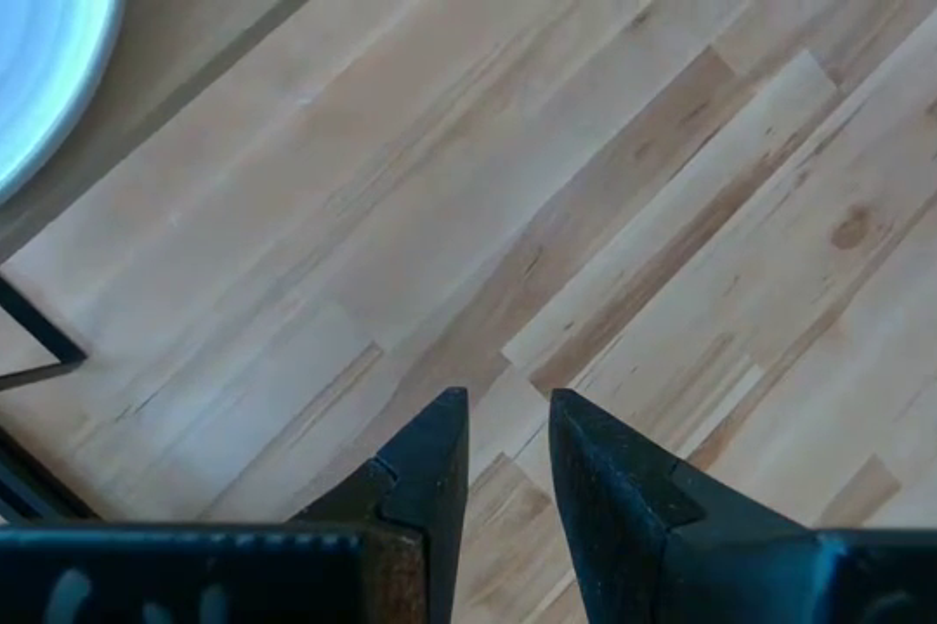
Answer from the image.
[request] The off-white plate at 4,54: how do the jaws need to move on all three axes to get there?
[reply] The off-white plate at 4,54 is 14 cm to the left, 7 cm up and 8 cm forward.
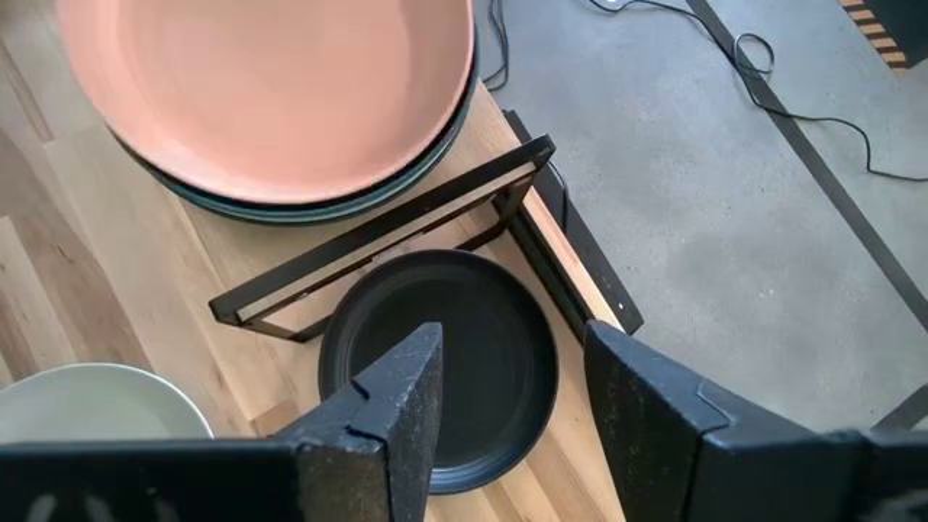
[request] The pink plate at 282,99: how do the jaws need to move on all three axes to get there?
[reply] The pink plate at 282,99 is 12 cm to the left, 5 cm up and 19 cm forward.
